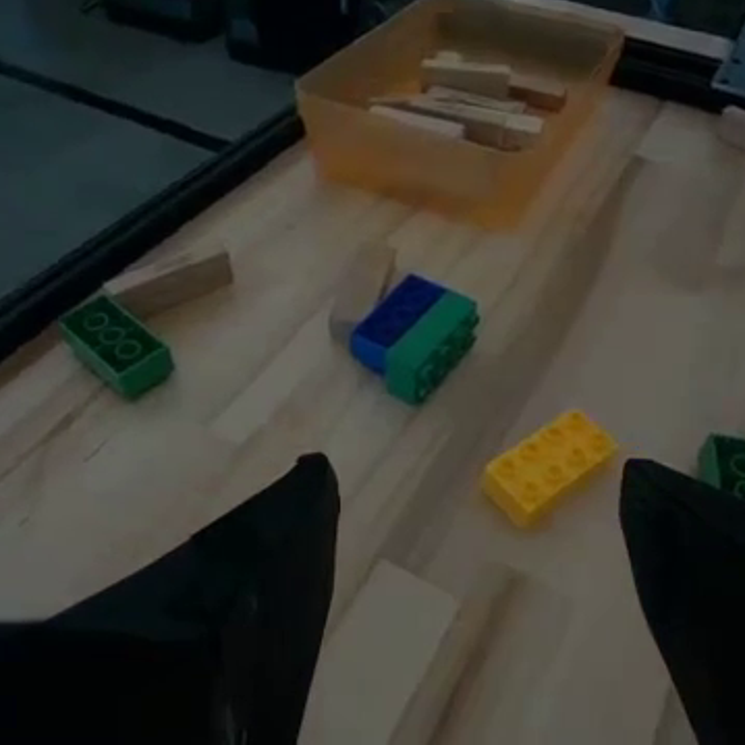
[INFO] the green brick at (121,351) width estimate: 4 centimeters
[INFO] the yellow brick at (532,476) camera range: 32 centimeters
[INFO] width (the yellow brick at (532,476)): 3 centimeters
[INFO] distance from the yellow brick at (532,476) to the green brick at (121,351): 23 centimeters
